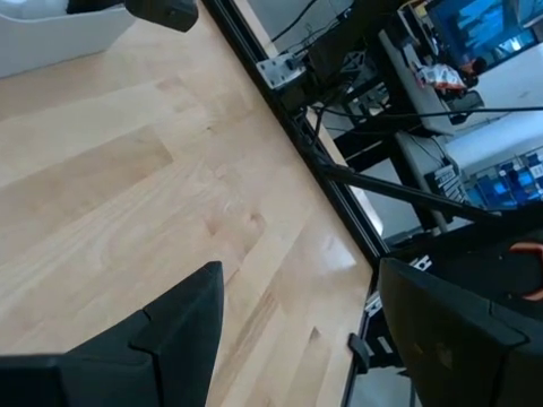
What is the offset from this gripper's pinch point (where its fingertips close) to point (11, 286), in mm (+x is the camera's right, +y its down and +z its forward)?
(-185, 36, 134)

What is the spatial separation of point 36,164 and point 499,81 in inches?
236.71

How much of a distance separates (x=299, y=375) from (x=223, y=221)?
0.205 meters

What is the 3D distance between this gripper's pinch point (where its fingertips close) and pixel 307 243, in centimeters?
45.8

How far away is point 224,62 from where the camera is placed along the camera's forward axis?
0.583 meters

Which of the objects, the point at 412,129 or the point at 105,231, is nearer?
the point at 105,231

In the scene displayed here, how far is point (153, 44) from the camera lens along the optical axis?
0.462m

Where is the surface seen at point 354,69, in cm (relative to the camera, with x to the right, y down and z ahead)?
(13.0, -21.1, 57.9)

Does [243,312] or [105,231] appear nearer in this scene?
[105,231]

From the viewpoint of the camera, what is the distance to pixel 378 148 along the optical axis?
1.166 metres

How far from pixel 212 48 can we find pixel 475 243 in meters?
0.537

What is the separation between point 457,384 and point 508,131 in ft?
19.385

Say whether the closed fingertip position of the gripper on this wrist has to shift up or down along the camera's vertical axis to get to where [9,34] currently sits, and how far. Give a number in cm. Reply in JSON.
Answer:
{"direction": "up", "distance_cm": 13.3}

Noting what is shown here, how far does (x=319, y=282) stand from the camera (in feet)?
1.805

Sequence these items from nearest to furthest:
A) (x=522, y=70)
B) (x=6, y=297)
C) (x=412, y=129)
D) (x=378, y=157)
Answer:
(x=6, y=297), (x=412, y=129), (x=378, y=157), (x=522, y=70)

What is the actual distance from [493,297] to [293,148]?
4.525 feet

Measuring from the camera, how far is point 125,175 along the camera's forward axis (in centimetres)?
35.1

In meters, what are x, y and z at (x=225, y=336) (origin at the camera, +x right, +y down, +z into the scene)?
(-0.047, 0.135, 0.369)

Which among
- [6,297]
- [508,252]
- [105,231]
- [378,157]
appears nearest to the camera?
[6,297]

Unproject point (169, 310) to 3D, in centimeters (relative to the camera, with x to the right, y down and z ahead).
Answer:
(-2.1, 2.1, 7.3)

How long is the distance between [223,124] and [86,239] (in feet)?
0.892

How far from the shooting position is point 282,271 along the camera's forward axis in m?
0.485

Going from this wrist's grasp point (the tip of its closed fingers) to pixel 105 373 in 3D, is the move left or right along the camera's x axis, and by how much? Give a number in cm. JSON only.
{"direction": "left", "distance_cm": 2.8}

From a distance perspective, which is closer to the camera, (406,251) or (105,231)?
(105,231)

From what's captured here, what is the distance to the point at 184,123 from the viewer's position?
1.473 ft

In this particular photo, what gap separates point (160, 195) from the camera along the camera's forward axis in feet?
1.233

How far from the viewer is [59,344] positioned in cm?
25.2
